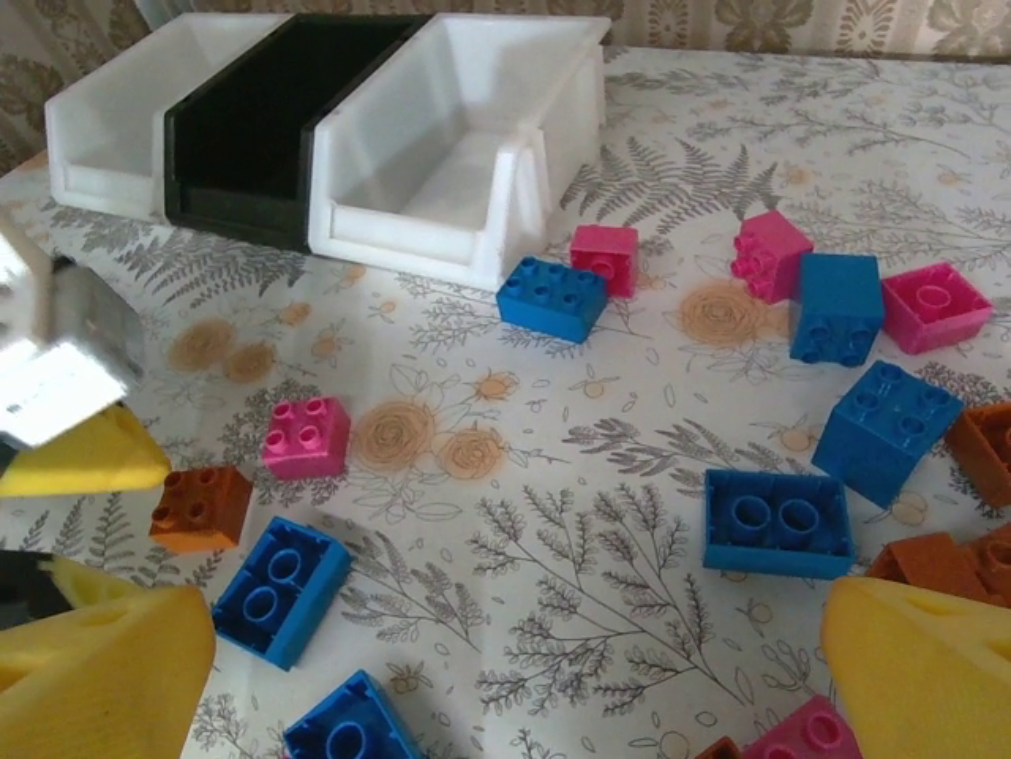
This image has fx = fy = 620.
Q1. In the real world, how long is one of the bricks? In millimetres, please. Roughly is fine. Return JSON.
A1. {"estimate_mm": 48}

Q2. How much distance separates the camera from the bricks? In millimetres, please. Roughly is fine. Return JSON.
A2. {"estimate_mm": 257}

